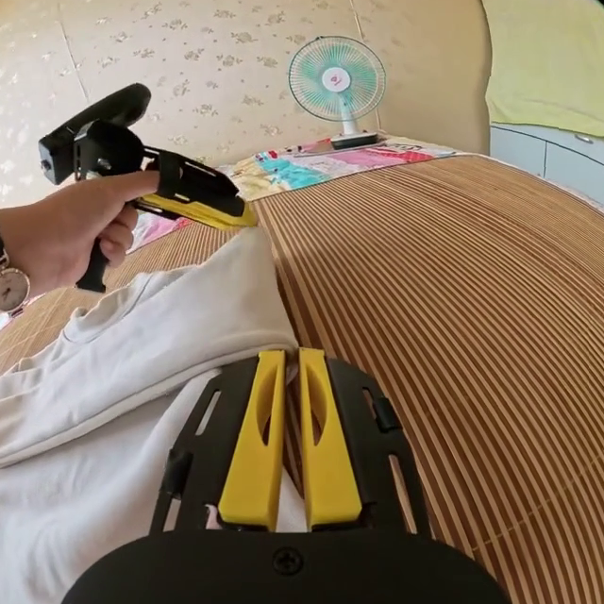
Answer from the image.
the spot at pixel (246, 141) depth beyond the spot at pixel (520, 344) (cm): 112.4
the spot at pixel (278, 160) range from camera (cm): 114.4
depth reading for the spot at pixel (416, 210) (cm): 42.2
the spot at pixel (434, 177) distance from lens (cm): 56.2
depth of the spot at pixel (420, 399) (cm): 16.8
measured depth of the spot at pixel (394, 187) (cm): 54.2
